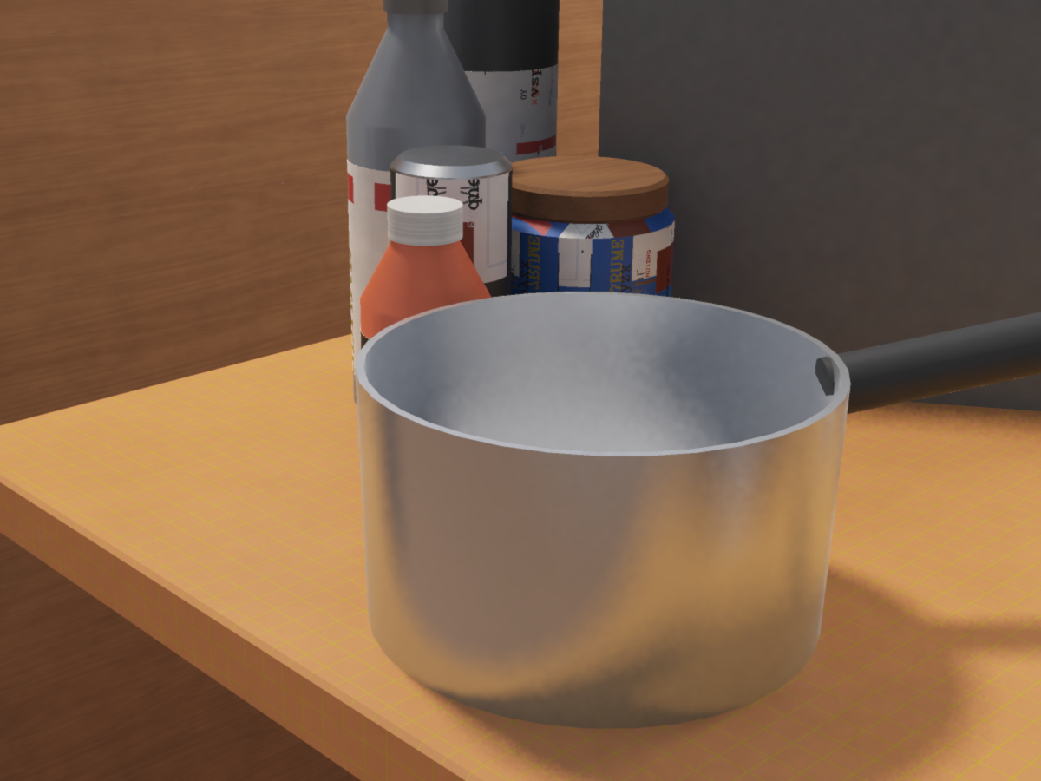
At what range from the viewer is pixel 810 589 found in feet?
1.685

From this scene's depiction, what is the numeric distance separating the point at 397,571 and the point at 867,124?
13.98 inches

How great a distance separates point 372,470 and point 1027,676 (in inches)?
9.17

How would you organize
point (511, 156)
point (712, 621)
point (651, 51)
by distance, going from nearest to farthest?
point (712, 621) → point (651, 51) → point (511, 156)

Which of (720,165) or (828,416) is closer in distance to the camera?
(828,416)

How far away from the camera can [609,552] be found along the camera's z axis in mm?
466

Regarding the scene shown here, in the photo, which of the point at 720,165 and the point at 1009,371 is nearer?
the point at 1009,371

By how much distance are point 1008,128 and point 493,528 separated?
380 mm

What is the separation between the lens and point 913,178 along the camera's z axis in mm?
735

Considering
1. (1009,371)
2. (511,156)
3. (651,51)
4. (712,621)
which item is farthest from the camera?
(511,156)

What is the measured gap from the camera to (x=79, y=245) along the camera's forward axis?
3.482 ft

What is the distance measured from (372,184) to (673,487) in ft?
0.975

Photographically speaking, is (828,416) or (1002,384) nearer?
(828,416)

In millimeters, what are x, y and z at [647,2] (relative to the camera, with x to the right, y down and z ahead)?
(60, -184, 729)

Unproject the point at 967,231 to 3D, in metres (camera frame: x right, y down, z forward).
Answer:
(0.215, -0.076, 0.739)

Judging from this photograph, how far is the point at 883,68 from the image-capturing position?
0.720 meters

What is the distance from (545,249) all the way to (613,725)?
0.260 meters

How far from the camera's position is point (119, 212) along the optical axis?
107.6 centimetres

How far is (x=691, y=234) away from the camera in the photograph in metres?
0.763

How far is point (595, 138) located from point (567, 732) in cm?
97.0

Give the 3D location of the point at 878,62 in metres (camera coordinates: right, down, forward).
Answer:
(0.167, -0.154, 0.719)

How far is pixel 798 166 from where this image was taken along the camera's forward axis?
74.2cm

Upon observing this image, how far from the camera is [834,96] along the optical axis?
28.68 inches
